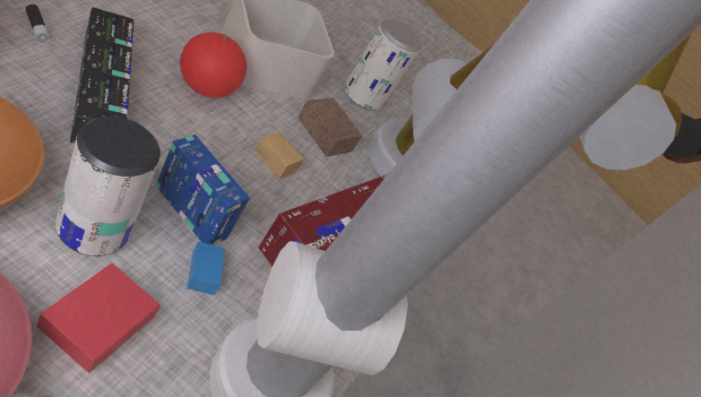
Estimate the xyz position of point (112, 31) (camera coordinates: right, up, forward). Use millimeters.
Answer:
(-274, 192, 728)

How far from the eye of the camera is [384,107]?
968 millimetres

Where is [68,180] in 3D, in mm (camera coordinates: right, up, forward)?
(-236, 15, 529)

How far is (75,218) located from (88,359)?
12.2cm

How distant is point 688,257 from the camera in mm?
1038

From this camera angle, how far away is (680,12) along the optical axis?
0.25 metres

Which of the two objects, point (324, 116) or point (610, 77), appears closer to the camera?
point (610, 77)

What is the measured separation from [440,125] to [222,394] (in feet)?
1.04

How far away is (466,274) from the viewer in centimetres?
195.9

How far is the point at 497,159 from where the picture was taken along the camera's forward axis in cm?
31.9

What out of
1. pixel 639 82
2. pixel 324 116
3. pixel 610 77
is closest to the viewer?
pixel 610 77

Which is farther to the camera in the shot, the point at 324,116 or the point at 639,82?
the point at 324,116

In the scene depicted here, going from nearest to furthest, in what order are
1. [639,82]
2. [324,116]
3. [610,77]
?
[610,77] → [639,82] → [324,116]

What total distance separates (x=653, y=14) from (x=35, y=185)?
0.55 m

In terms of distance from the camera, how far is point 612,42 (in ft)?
0.87

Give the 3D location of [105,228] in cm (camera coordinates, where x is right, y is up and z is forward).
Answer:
(-21.3, -2.6, 54.7)

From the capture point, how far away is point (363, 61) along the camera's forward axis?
0.90m

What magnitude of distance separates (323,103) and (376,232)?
484 mm

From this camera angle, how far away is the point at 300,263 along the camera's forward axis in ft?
1.47

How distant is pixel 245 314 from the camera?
24.19 inches

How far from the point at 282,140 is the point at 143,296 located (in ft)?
0.93

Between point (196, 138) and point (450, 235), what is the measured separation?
0.35 metres
